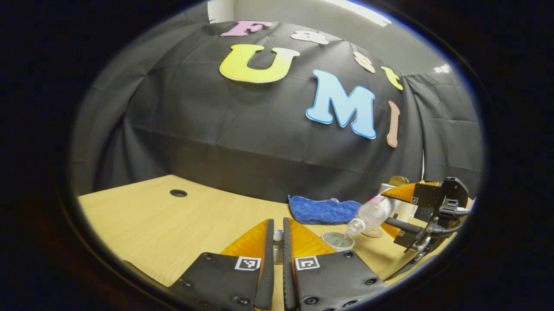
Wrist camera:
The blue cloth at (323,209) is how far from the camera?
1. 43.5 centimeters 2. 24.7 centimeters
1.
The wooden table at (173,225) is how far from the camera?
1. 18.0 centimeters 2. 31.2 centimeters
1.
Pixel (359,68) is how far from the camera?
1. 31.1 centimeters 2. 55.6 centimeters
2.
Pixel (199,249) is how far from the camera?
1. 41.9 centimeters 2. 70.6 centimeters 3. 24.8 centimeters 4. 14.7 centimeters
4.
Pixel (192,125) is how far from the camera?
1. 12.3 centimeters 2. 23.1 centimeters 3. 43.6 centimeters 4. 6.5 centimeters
3.
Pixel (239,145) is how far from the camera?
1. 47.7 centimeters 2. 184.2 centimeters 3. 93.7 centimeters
1.
